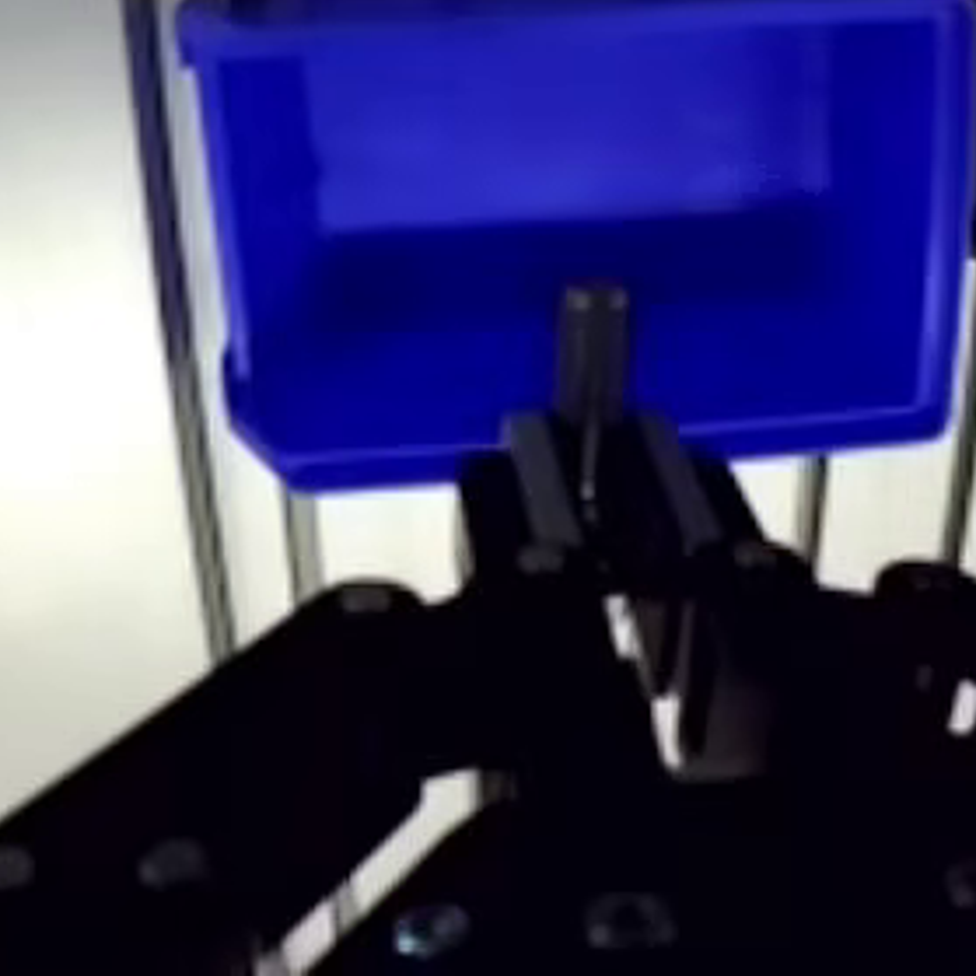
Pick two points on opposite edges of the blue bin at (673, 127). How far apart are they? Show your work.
Actual size ≈ 17.0 cm
Edges: (223, 244), (969, 189)
Size in pixels = √((969 − 223)² + (244 − 189)²) = 748 px
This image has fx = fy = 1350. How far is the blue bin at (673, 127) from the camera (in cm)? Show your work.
Depth = focal length × actual size / size in pixels = 1350 × 17.0 / 748 = 30.7 cm
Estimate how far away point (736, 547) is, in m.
0.138
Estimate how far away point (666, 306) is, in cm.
33.8
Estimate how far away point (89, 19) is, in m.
0.315
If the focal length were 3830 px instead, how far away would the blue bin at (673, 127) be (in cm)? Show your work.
Depth = focal length × actual size / size in pixels = 3830 × 17.0 / 748 = 87.0 cm
